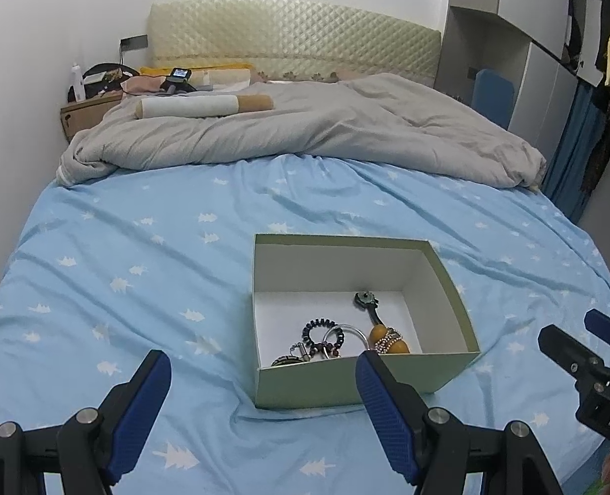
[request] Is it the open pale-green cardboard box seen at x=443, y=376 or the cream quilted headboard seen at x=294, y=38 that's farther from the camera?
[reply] The cream quilted headboard
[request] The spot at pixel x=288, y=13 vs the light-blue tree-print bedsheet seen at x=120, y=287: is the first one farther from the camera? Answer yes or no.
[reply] Yes
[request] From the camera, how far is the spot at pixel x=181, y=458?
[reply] 244 mm
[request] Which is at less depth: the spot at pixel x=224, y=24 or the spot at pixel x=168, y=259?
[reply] The spot at pixel x=168, y=259
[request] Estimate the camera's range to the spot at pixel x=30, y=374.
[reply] 259 mm
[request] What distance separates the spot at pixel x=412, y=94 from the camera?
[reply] 1152 mm
